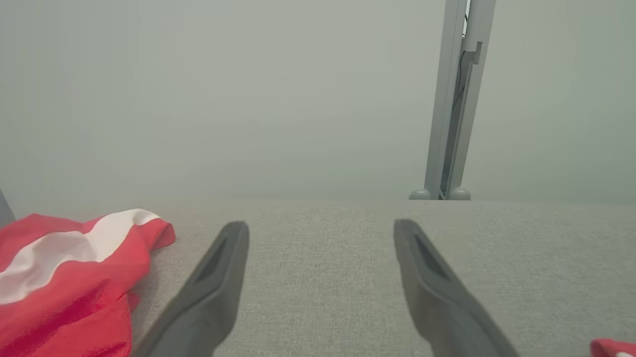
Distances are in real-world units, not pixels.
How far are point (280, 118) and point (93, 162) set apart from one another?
16.33 inches

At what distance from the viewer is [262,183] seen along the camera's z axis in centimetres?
73.5

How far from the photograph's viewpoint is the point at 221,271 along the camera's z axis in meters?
0.082

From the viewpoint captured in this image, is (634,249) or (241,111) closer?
(634,249)

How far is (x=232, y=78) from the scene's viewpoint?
0.652 meters

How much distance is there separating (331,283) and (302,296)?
26 mm

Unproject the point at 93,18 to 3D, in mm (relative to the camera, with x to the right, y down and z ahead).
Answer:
(-378, -271, 635)

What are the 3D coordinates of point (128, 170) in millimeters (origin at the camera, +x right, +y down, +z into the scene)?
(-389, -16, 761)

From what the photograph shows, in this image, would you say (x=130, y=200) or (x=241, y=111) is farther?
(x=130, y=200)

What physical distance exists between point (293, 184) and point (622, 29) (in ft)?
1.962

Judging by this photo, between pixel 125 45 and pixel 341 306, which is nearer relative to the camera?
pixel 341 306

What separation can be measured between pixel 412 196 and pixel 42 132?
2.472 ft

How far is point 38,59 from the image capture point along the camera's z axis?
0.680 meters

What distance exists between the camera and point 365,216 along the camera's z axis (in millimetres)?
383

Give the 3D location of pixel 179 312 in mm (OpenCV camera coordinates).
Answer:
(-27, 27, 71)

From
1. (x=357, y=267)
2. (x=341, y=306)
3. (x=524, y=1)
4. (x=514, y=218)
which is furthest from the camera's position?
(x=524, y=1)

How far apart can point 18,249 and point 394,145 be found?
21.94 inches

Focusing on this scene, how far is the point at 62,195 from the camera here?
0.812 m

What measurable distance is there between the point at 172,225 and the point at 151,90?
0.423 metres

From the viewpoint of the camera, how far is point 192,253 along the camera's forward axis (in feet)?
1.074

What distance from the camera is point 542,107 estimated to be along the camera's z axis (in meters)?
0.614

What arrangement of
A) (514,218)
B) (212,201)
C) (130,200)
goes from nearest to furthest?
(514,218), (212,201), (130,200)

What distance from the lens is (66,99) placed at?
709 mm
